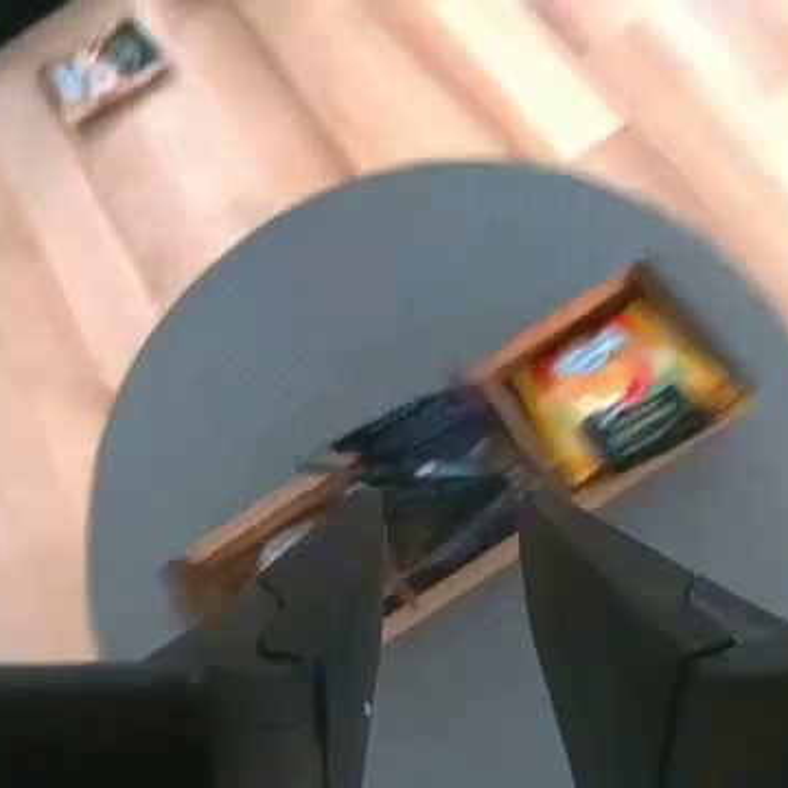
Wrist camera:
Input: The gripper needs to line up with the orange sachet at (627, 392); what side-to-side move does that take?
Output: 8.4 centimeters to the right, approximately.
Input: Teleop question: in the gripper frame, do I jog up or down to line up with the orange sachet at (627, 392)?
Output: It's down.
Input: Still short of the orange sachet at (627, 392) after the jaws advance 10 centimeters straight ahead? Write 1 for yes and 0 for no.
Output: 1
